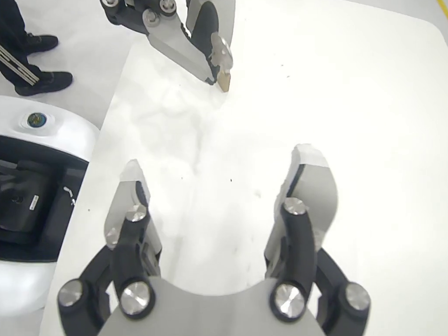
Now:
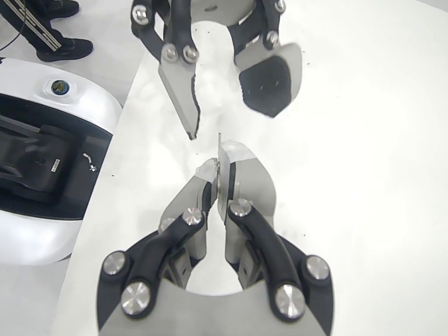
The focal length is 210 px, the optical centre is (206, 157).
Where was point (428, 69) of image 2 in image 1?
[403, 70]
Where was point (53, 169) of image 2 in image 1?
[31, 207]
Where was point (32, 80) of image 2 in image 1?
[8, 114]
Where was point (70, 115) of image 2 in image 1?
[47, 148]
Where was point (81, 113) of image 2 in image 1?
[59, 145]
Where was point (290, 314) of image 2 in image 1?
on the gripper
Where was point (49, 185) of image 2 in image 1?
[27, 225]
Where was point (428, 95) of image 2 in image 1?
[408, 95]
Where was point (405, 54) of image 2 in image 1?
[379, 58]
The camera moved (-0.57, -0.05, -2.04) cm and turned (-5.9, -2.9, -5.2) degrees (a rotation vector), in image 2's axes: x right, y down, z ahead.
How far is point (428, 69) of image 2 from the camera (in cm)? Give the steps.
Match in image 1: (403, 70)
Lens distortion: too large to triangulate
Depth by eye ≈ 32.1 cm
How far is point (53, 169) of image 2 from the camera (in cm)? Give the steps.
Match in image 1: (31, 207)
Lens distortion: too large to triangulate
Depth by eye ≈ 64.4 cm
